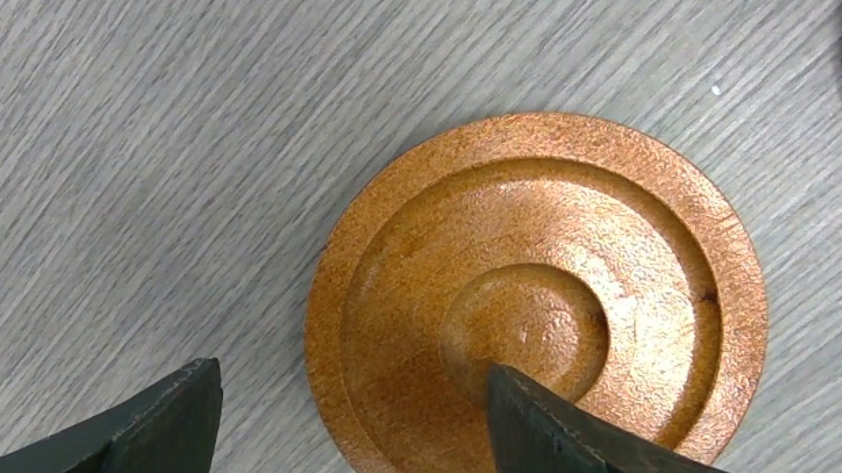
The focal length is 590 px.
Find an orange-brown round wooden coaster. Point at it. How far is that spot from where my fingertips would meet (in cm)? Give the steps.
Where the fingertips would meet: at (351, 373), depth ≈ 14.9 cm
Orange-brown round wooden coaster: at (540, 250), depth ≈ 14.2 cm
Ahead = object depth − fingertip depth = 14.2 − 14.9 = -0.7 cm
Right of the fingertips ≈ 4.6 cm
Down from the fingertips ≈ -3.0 cm
Total distance = √(ahead² + right² + down²) = √((-0.7)² + 4.6² + (-3.0)²) = 5.5 cm
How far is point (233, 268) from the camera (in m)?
0.16
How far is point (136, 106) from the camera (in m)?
0.15
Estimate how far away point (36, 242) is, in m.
0.16
